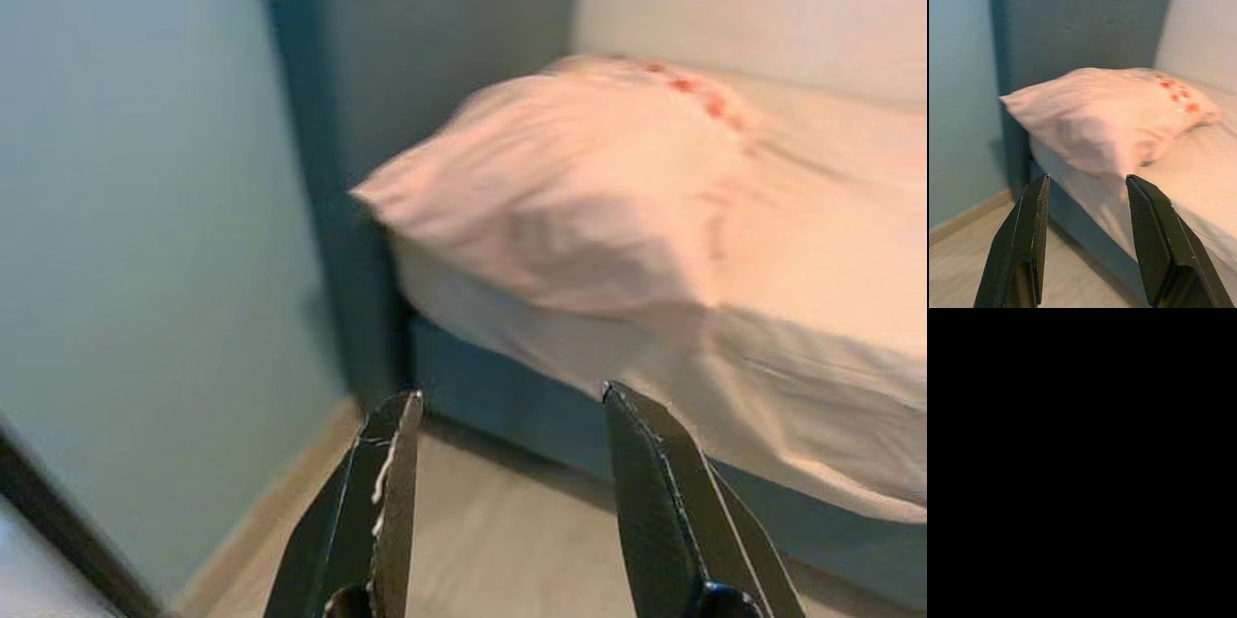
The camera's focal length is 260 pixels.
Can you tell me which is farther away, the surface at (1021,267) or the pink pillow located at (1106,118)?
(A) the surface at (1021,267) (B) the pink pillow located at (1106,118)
(B)
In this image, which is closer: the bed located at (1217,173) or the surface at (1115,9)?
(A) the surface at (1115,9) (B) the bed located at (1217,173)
(B)
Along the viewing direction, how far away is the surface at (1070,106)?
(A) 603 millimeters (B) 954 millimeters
(A)
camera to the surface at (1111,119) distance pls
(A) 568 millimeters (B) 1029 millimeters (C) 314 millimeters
(A)
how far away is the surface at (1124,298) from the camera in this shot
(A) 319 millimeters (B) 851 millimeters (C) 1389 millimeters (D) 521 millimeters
(B)
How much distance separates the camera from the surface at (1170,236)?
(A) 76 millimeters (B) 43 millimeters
(A)
